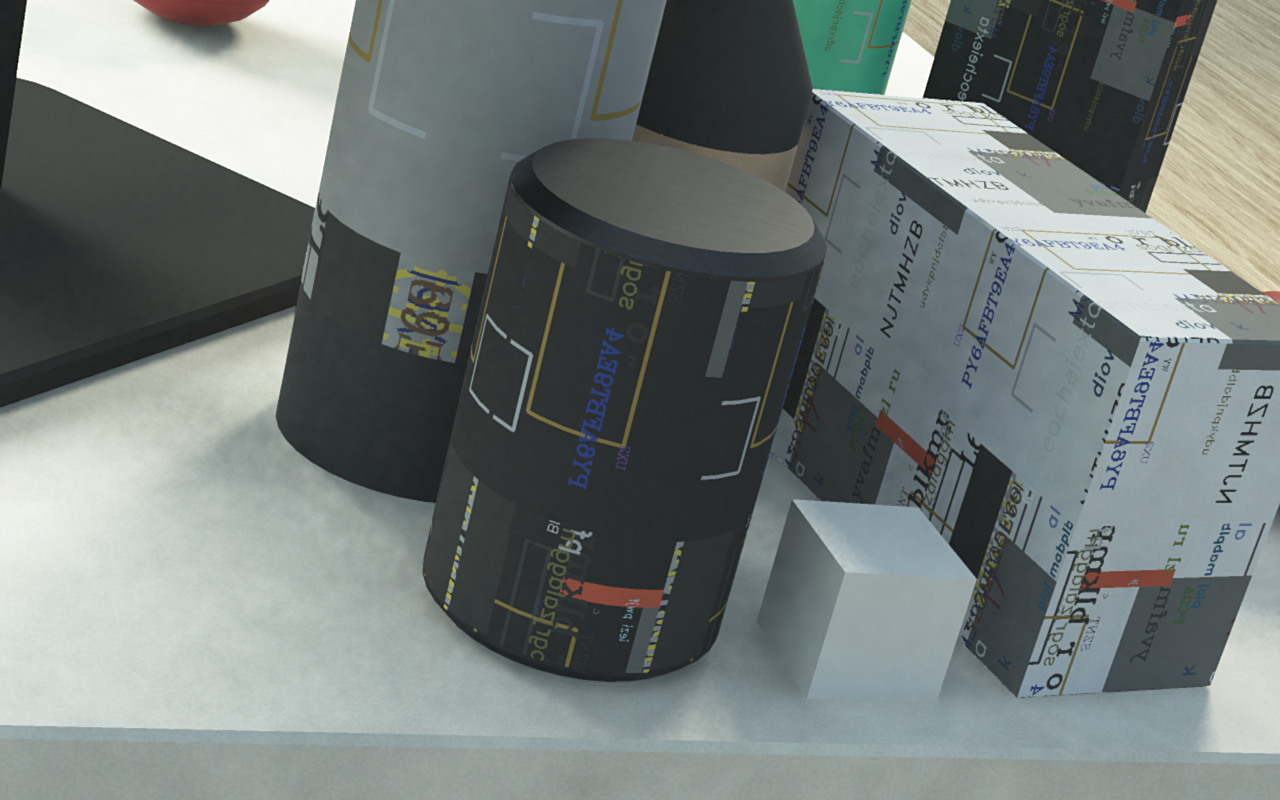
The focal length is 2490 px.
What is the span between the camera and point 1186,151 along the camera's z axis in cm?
420.7

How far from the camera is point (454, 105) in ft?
1.966

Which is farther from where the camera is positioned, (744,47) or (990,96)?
(990,96)

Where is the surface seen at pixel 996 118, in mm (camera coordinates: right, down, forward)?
(104, -82, 725)

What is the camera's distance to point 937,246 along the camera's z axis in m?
0.651

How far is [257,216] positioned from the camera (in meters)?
0.767

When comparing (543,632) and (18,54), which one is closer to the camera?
(543,632)

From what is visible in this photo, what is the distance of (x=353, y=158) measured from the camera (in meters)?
0.619

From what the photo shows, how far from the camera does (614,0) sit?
0.597 m

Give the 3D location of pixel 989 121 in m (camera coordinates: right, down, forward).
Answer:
(0.101, -0.081, 0.720)

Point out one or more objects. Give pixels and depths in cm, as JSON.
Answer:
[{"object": "cube", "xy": [864, 602], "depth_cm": 58.8}]

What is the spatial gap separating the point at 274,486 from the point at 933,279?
0.179m

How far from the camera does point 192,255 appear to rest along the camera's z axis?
72.7cm

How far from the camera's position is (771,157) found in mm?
679

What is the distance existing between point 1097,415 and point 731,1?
15.6 cm

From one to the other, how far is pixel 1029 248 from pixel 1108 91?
324 millimetres

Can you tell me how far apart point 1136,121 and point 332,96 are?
0.298 meters

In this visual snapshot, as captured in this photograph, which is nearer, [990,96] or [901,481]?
[901,481]
